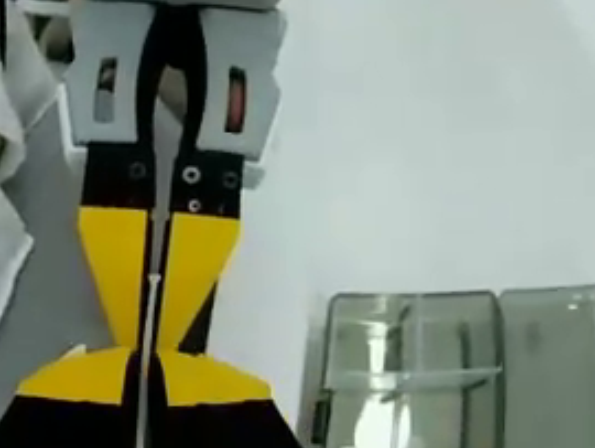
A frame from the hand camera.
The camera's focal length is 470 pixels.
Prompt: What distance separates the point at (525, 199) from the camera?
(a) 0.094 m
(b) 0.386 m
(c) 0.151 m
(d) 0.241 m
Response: (b) 0.386 m

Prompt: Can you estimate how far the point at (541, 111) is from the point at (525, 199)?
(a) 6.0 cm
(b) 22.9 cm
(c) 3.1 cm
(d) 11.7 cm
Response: (d) 11.7 cm

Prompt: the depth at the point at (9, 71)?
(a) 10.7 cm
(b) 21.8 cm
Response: (b) 21.8 cm

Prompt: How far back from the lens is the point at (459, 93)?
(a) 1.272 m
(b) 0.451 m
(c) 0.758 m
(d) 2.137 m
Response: (b) 0.451 m

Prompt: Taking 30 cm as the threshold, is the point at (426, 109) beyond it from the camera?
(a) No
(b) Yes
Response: (b) Yes

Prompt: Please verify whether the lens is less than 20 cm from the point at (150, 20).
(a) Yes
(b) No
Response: (a) Yes

